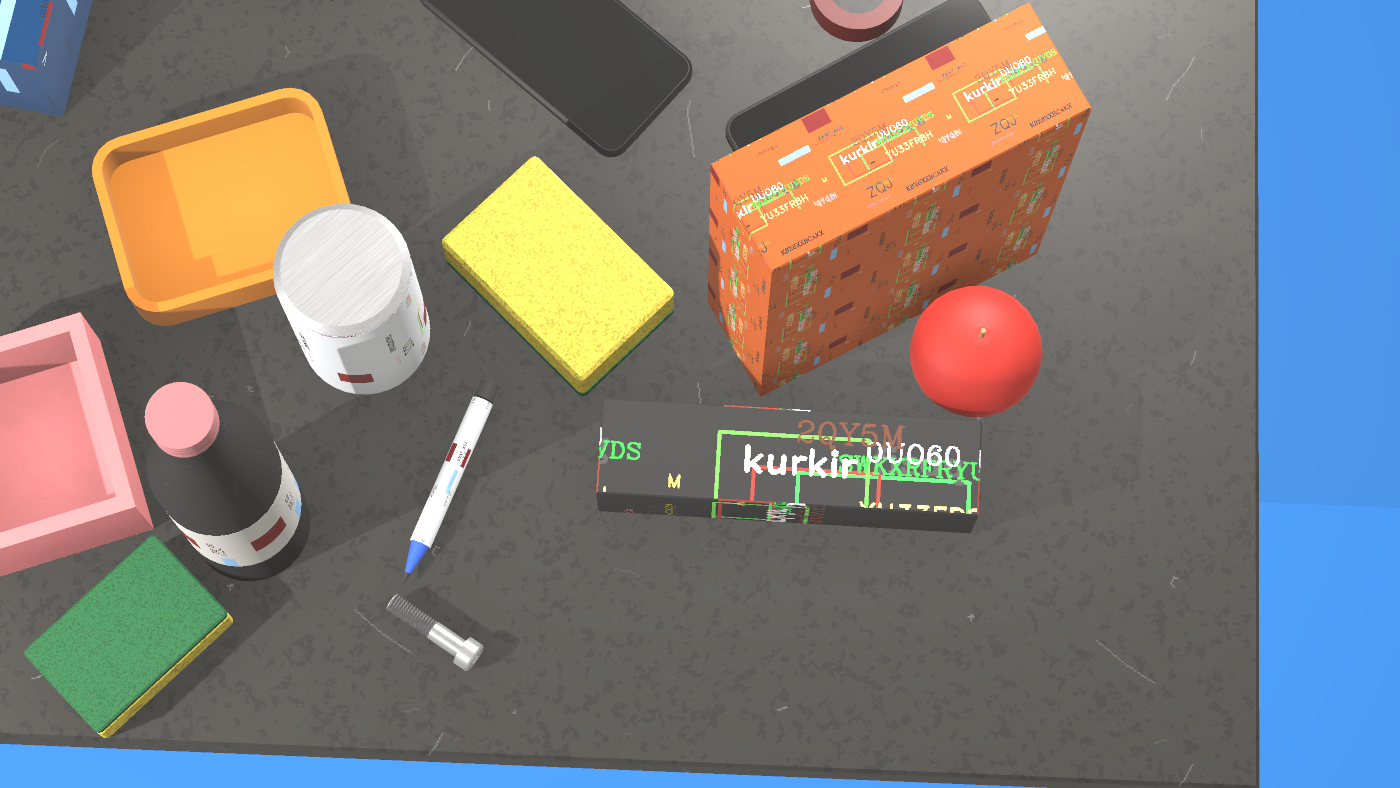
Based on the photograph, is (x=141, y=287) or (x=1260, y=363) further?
(x=1260, y=363)

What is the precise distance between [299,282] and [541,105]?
0.209 metres

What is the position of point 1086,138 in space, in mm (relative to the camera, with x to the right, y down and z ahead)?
(202, -133, 1632)

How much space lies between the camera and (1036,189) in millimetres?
1484

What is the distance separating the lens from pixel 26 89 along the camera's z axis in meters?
1.598

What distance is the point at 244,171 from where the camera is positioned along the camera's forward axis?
5.324 ft

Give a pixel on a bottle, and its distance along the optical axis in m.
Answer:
(224, 483), 1.415 m

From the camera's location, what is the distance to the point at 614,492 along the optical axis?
154.0 centimetres

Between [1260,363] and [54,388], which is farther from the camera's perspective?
[1260,363]

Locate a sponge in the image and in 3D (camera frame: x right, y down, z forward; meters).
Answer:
(128, 637), at (-0.282, 0.120, 1.540)

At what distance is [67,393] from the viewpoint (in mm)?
1594

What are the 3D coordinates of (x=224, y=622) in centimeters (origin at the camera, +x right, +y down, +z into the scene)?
(-23.6, 11.4, 155.2)

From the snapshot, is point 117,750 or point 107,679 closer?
point 107,679

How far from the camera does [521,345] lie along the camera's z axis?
1604 mm

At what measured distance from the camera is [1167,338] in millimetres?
1606

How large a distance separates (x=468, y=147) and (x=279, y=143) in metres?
0.098

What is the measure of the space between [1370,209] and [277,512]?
3.859 ft

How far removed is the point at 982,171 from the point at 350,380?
35.6cm

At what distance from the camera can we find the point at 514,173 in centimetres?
159.1
